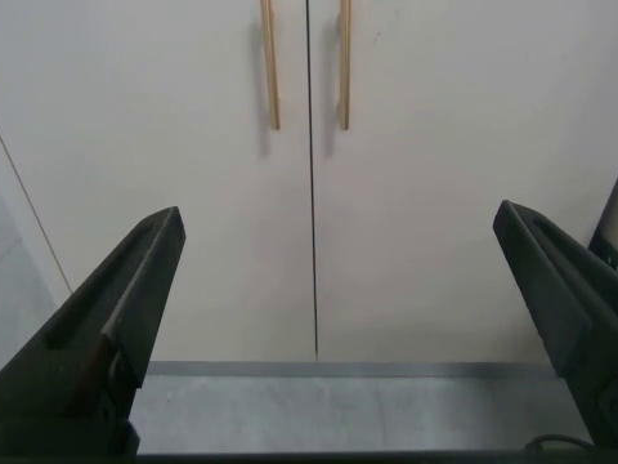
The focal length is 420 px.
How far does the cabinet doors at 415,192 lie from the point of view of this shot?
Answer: 58.2 centimeters
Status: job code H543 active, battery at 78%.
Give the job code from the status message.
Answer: H543
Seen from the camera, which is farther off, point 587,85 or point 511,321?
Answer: point 511,321
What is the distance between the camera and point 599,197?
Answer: 57.7 centimeters
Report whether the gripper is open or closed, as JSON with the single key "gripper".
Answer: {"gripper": "open"}
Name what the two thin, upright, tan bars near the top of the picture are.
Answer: They are the handles of a pair of cabinet doors.
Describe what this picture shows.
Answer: Two dark gripper fingers reach in from the sides in front of a pair of closed, pale cabinet doors with tan vertical handles, above a grey surface.
